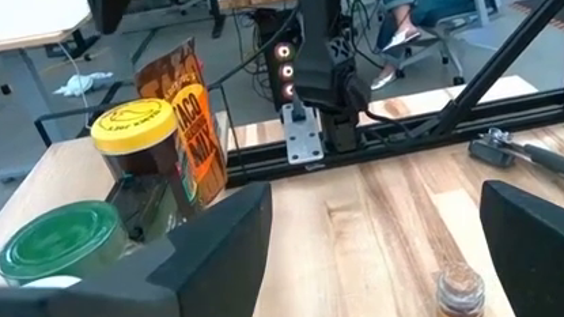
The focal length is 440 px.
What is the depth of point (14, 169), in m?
2.56
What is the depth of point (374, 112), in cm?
77.9
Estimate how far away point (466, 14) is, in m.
2.50
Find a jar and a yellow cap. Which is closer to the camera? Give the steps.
Jar: at (458, 285), depth ~ 36.8 cm
Yellow cap: at (136, 124), depth ~ 26.1 cm
Comparison: 26.1 < 36.8
Closer: yellow cap
